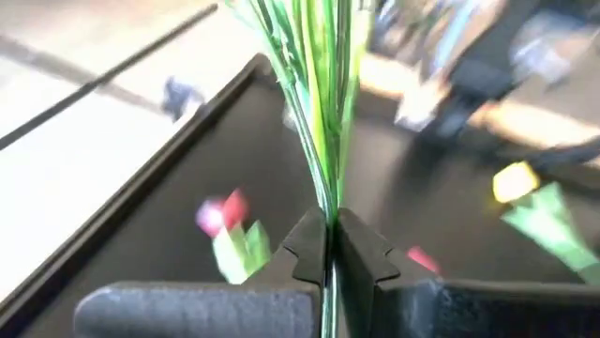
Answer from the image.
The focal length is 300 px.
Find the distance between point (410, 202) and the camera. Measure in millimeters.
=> Roughly 429 millimeters.
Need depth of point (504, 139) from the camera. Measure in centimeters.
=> Its depth is about 50.9 centimeters.
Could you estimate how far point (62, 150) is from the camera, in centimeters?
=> I'd say 148.6 centimeters.
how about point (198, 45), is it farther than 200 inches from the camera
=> no
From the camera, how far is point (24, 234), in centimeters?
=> Approximately 120.3 centimeters.
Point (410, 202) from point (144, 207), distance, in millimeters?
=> That's roughly 353 millimeters.
